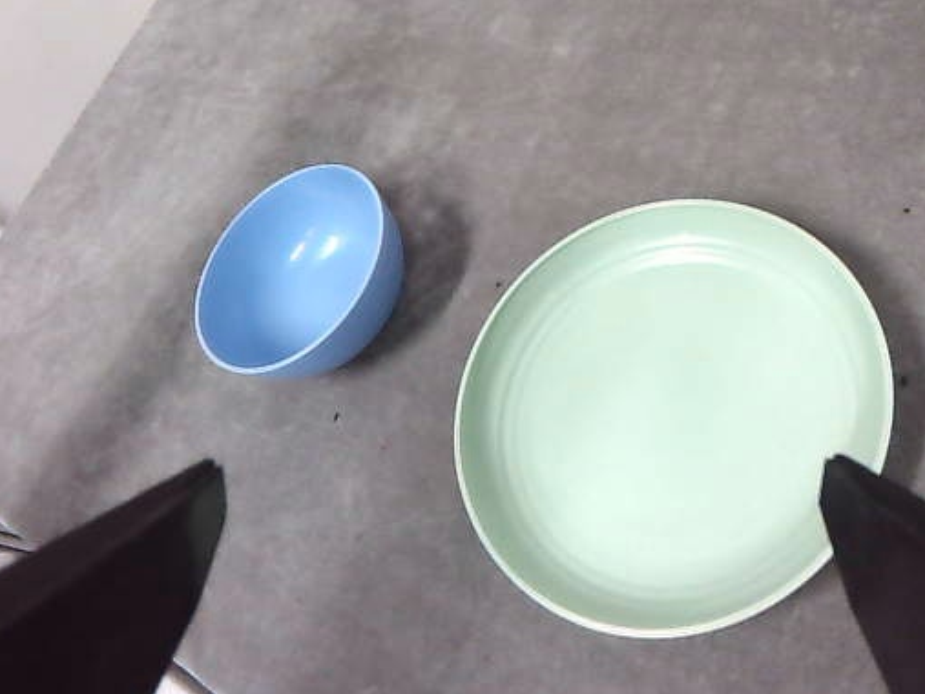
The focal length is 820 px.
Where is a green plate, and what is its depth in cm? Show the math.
Position in the image: (674, 408)
Endpoints: (555, 612), (787, 221)
Size in pixels = sqrt((787 - 555)^2 + (612 - 221)^2) = 455 px
True size: about 19.7 cm
Depth = focal length * true size / size in pixels = 820 * 19.7 / 455 = 35.5 cm
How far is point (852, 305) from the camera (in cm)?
34.1
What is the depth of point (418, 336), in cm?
47.3
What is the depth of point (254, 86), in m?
0.675
